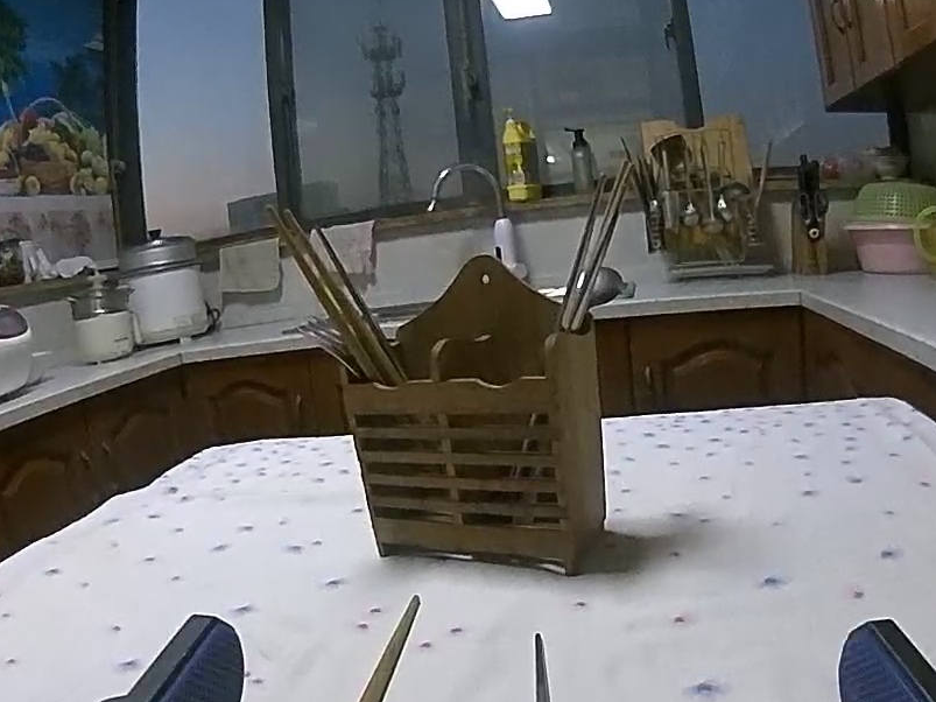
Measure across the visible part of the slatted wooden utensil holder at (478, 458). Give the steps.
Actual span ≈ 18.7 cm
Edge pixels: (463, 268), (481, 558)
Apparent span = √((481 - 463)² + (558 - 268)²) = 291 px
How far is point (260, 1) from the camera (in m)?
2.06
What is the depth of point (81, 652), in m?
0.34
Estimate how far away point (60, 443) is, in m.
1.18
